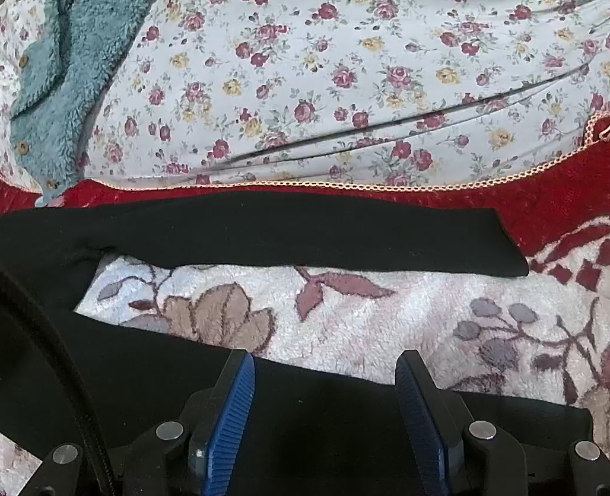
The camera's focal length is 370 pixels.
### depth check: the point at x=120, y=149 vs the point at x=399, y=260, which is farther
Tell me briefly.
The point at x=120, y=149 is further away.

### depth check: the point at x=330, y=110 vs the point at x=500, y=405, which is farther
Tell me briefly.
The point at x=330, y=110 is further away.

### depth check: the point at x=324, y=158 vs the point at x=513, y=345, which is farther
Tell me briefly.
The point at x=324, y=158 is further away.

### Estimate the distance between the camera and the point at x=291, y=305. Tell me briefly.
It's roughly 27 centimetres from the lens.

